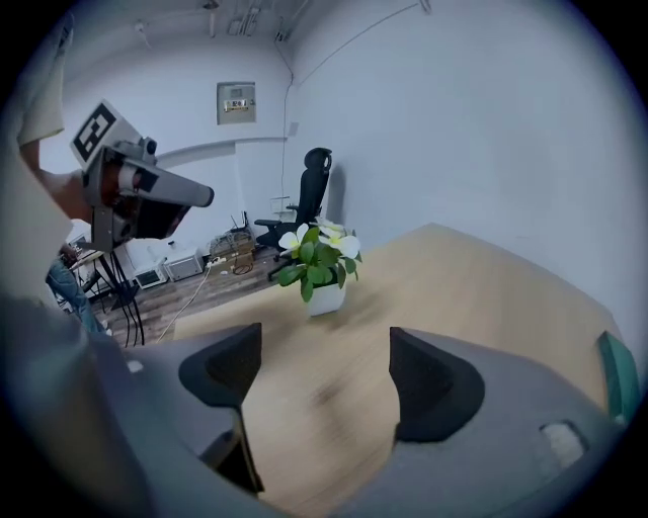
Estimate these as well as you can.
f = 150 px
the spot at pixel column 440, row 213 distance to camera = 647mm
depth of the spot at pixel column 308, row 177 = 940mm
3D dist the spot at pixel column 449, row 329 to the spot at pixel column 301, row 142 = 1948mm
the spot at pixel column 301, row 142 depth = 1476mm
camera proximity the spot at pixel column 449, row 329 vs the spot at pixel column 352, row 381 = the spot at pixel column 352, row 381
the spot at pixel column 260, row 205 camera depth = 1805mm
